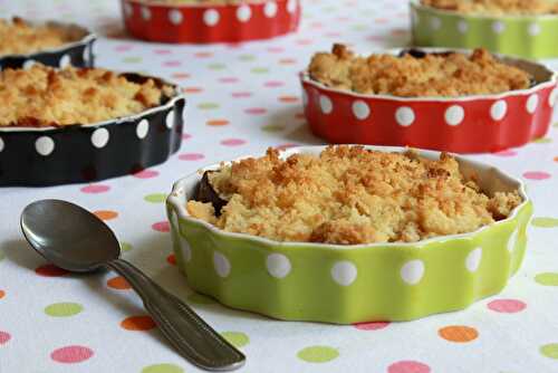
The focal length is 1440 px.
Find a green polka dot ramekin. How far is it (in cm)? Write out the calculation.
Location: (350, 267)
Edges: (176, 264), (521, 260)
Apparent size = √((521 - 176)² + (264 - 260)²) = 345 px
Physical size ≈ 11.4 cm
Depth = focal length · physical size / apparent size = 1440 · 11.4 / 345 = 47.6 cm
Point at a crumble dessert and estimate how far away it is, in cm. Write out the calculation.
Location: (347, 199)
Edges: (190, 202), (521, 199)
Apparent size = √((521 - 190)² + (202 - 199)²) = 331 px
Physical size ≈ 11.7 cm
Depth = focal length · physical size / apparent size = 1440 · 11.7 / 331 = 50.9 cm
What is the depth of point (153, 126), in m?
0.638
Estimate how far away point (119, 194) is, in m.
0.614
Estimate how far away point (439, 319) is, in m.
0.480
